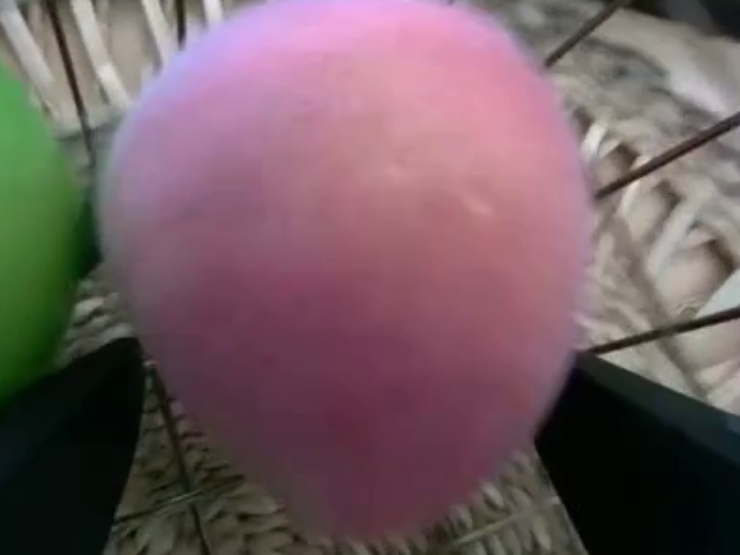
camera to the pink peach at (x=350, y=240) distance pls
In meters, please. 0.065 m
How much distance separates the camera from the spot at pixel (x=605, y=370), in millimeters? 98 mm
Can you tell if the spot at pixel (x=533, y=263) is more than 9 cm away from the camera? no
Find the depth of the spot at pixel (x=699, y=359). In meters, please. 0.176 m
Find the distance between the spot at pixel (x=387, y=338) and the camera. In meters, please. 0.066 m
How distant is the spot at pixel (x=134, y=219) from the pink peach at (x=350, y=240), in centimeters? 2.7 cm
